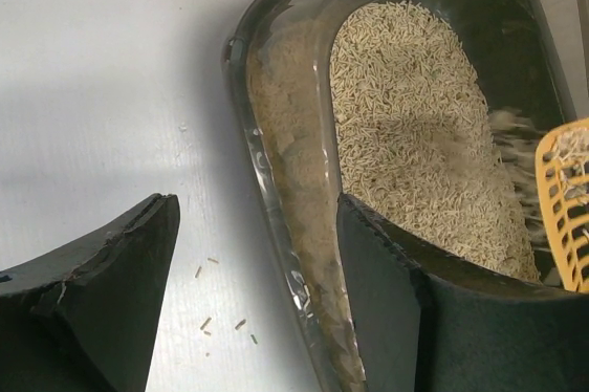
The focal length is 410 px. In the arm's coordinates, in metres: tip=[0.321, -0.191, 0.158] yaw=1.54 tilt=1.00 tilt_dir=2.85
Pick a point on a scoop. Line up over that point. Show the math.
Scoop: pixel (570, 200)
Where the gripper would land: (182, 191)
Gap right in the picture ≈ 0.165 m
Gap up in the picture ≈ -0.001 m
Picture right, in the arm's axes = (cos(yaw), sin(yaw)) = (cos(1.54), sin(1.54)) = (0.031, 1.000)
Picture up, in the arm's axes = (-sin(yaw), cos(yaw)) = (-1.000, 0.031)
Move = gap right × picture right + gap up × picture up = 0.165 × (0.031, 1.000) + (-0.001) × (-1.000, 0.031) = (0.006, 0.165) m
Goal = tip + move = (0.321, -0.191) + (0.006, 0.165) = (0.327, -0.026) m
Length of the move = √(0.006² + 0.165²) = 0.165 m
Lined up to begin with (within 0.02 m)? 0.165 ≥ 0.02, so no
